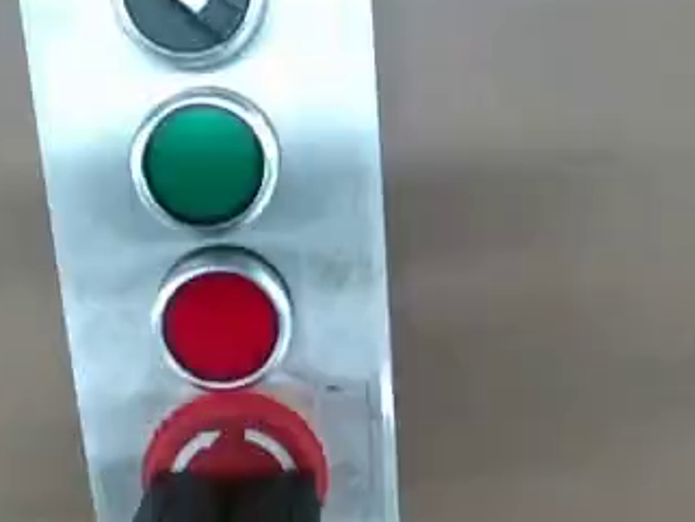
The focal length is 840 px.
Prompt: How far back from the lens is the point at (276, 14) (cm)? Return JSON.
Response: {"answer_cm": 16.6}

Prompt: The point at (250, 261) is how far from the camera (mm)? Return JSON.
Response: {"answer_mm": 172}

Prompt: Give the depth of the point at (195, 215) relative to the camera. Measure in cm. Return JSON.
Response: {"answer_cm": 16.6}

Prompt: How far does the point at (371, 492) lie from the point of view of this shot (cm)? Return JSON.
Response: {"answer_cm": 19.2}

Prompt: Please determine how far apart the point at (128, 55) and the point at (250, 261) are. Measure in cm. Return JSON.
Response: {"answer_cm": 4.8}

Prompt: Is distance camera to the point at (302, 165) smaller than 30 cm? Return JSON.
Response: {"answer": true}

